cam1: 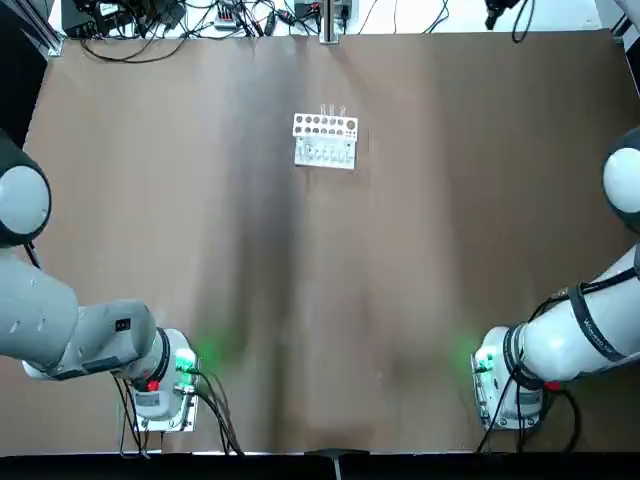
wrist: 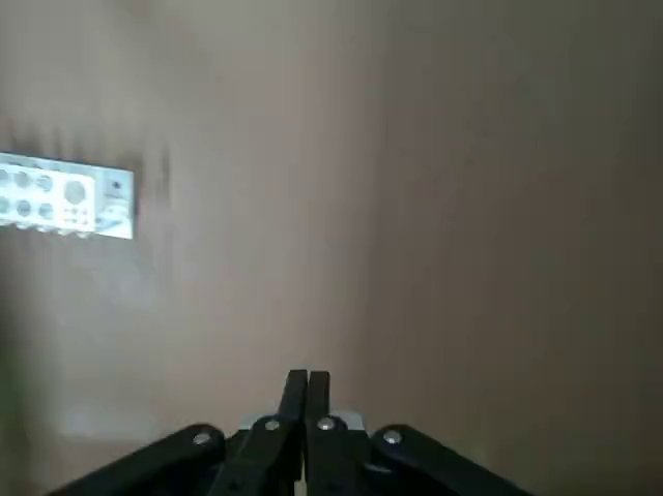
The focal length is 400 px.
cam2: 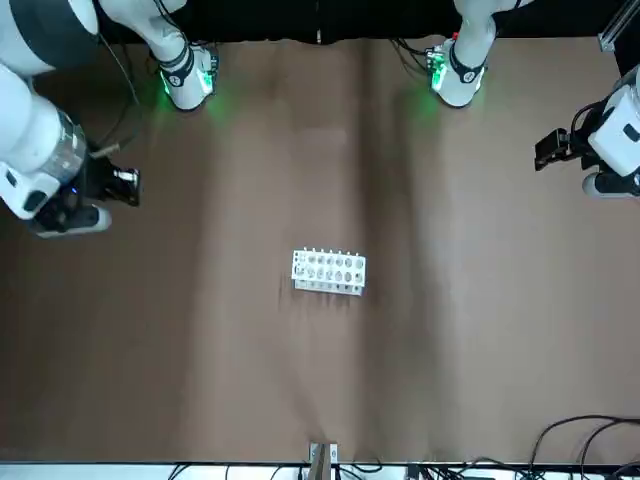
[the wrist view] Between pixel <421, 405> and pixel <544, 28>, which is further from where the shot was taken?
pixel <421, 405>

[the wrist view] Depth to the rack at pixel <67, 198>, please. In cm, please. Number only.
48.7

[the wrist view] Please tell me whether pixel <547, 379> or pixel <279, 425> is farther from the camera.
pixel <547, 379>

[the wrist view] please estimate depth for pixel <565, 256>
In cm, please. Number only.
57.0

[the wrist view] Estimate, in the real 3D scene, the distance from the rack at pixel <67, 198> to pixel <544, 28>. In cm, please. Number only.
62.6

